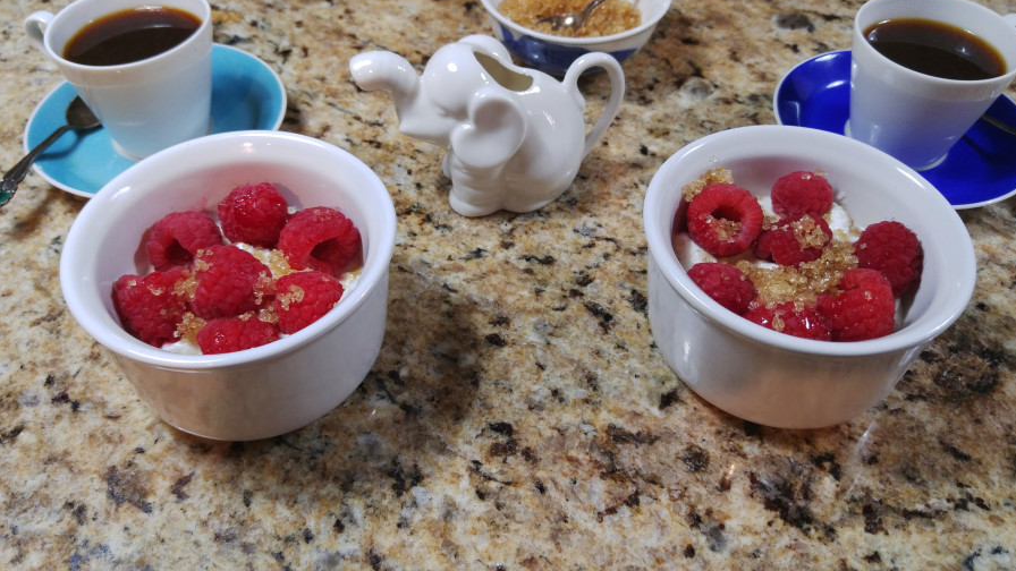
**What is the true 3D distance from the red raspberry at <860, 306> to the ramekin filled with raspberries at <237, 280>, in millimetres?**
~178 mm.

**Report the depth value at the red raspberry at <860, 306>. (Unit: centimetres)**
~28.6 cm.

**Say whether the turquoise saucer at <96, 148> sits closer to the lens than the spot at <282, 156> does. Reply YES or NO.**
NO.

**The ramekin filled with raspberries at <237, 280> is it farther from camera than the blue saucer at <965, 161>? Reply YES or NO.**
NO.

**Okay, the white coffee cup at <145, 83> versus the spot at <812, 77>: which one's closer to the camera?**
The white coffee cup at <145, 83>.

